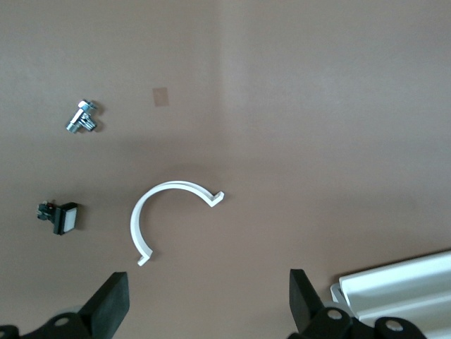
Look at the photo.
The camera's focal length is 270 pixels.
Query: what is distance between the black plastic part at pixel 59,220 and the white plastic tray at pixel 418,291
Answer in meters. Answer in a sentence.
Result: Measured in 3D, the distance from the black plastic part at pixel 59,220 to the white plastic tray at pixel 418,291 is 0.649 metres.
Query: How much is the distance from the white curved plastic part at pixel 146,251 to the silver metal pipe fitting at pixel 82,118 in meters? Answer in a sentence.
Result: The direct distance between the white curved plastic part at pixel 146,251 and the silver metal pipe fitting at pixel 82,118 works out to 0.251 metres.
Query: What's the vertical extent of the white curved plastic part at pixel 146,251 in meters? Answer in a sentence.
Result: In this pose, the height of the white curved plastic part at pixel 146,251 is 0.022 metres.
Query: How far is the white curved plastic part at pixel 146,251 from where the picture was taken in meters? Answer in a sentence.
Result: In this image, the depth of the white curved plastic part at pixel 146,251 is roughly 0.489 metres.
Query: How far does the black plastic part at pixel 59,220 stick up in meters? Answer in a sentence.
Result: As it sits, the black plastic part at pixel 59,220 is 0.035 metres tall.
